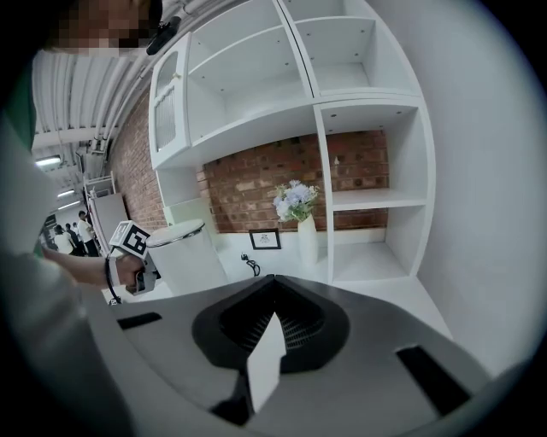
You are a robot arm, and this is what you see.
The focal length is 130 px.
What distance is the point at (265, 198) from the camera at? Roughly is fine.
About 70 centimetres
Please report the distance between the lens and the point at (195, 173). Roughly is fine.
About 71 centimetres
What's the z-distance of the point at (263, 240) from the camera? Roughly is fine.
About 66 centimetres
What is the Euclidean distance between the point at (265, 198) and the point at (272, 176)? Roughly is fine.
About 13 centimetres
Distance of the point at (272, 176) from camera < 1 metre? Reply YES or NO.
YES
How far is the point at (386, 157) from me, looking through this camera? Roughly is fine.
About 46 centimetres
